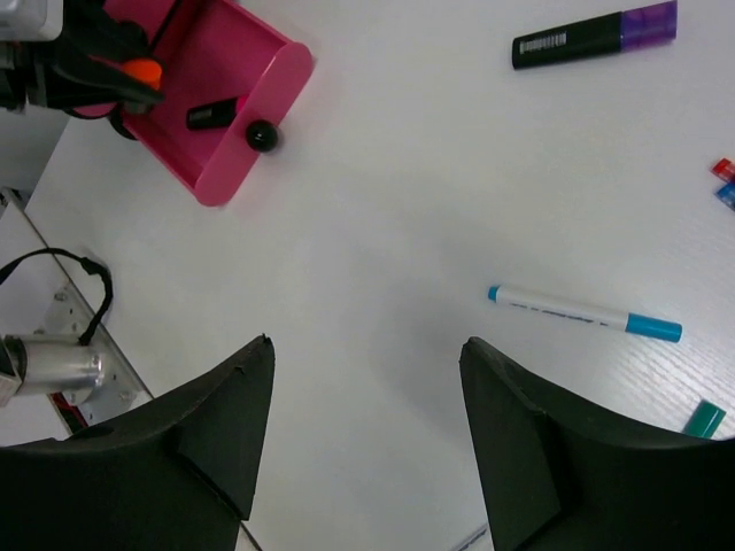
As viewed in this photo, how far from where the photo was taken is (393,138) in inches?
15.33

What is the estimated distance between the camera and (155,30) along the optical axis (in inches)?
17.29

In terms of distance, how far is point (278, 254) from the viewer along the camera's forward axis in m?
0.431

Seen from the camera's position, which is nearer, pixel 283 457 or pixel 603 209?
pixel 603 209

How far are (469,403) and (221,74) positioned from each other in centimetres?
47.1

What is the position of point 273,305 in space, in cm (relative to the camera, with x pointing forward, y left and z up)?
(42.8, 9.6, -2.3)

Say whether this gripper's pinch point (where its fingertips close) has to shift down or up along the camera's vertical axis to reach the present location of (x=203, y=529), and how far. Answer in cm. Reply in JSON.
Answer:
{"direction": "down", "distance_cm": 2.6}

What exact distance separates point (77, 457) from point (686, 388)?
32.4 cm

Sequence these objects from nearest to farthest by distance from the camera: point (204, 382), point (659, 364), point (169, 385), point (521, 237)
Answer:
point (204, 382) < point (659, 364) < point (521, 237) < point (169, 385)

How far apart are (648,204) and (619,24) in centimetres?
12.4

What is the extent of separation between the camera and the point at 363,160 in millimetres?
400

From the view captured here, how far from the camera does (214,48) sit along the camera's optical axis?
0.487m

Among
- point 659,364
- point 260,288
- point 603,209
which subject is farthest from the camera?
point 260,288

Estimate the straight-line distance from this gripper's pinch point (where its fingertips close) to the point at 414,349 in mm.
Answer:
217

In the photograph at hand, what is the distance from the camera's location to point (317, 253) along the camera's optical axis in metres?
0.411

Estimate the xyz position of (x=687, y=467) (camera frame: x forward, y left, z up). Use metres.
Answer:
(0.046, -0.032, -0.019)

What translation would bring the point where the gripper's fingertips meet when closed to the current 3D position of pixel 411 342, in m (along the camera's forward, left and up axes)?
(0.213, -0.031, -0.028)

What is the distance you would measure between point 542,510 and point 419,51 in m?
0.389

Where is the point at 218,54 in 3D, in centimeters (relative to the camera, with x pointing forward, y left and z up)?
(48.3, 16.9, 24.5)

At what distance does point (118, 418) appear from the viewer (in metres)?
0.084

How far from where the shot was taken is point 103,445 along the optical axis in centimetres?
6.4

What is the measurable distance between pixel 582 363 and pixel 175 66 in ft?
1.709

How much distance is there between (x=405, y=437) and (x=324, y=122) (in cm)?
29.1

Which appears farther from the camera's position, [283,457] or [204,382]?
[283,457]

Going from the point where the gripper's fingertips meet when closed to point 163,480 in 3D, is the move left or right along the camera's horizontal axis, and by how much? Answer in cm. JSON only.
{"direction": "left", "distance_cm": 3.0}

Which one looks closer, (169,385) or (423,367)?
(423,367)

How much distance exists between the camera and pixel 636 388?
0.289 metres
